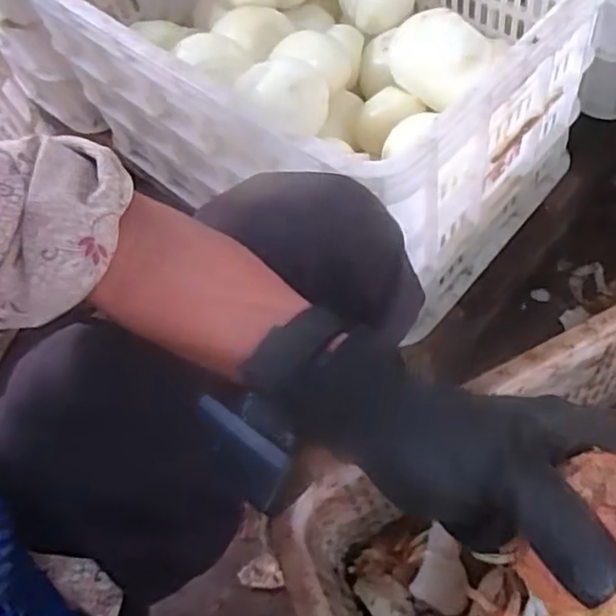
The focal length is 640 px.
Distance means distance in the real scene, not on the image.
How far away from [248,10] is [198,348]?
17.40 inches

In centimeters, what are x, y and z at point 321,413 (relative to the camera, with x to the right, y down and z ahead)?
(0.9, 5.1, 33.2)

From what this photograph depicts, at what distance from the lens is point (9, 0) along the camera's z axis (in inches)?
27.84

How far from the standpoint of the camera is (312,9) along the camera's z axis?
28.58 inches

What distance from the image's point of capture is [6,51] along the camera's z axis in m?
0.820

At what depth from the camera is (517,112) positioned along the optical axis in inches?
21.22

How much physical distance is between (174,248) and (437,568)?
1.534 ft

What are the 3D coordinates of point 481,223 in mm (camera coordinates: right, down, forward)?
(180, -89, 635)

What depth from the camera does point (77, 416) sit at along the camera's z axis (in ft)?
1.426

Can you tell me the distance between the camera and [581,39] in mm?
533

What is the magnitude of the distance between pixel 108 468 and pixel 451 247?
1.123ft

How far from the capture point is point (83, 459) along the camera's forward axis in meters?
0.433

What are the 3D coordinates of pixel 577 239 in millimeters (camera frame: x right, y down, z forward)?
(369, -96, 828)

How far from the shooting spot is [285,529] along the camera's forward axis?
0.494 m

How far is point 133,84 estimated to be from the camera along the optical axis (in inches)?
24.84

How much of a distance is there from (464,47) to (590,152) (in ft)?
0.989
